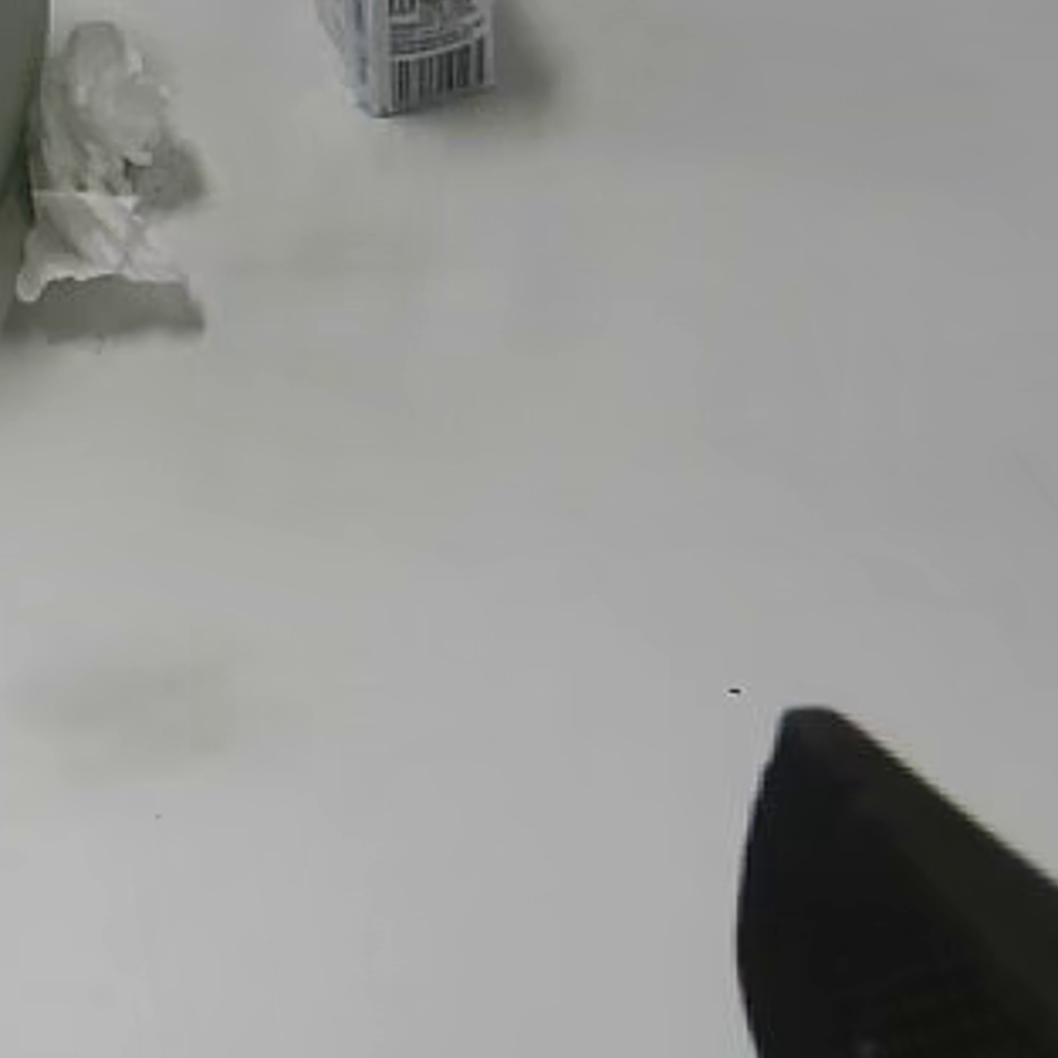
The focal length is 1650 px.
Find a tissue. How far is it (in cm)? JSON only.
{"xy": [99, 130], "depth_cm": 46.8}
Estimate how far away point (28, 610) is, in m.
0.40
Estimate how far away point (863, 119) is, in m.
0.48
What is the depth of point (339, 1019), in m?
0.33
